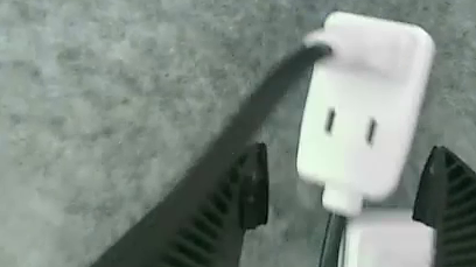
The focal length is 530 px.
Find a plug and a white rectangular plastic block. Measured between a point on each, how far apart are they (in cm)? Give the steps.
Plug: pixel (368, 90), depth ≈ 13.7 cm
White rectangular plastic block: pixel (385, 264), depth ≈ 15.8 cm
Difference in the image plane ≈ 5.3 cm
Depth difference = 15.8 - 13.7 = 2.1 cm
Straight-line distance = √(difference in the image plane² + depth difference²) = √(5.3² + 2.1²) = 5.7 cm
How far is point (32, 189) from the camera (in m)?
0.167
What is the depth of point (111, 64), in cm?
16.7
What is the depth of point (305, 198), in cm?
17.2
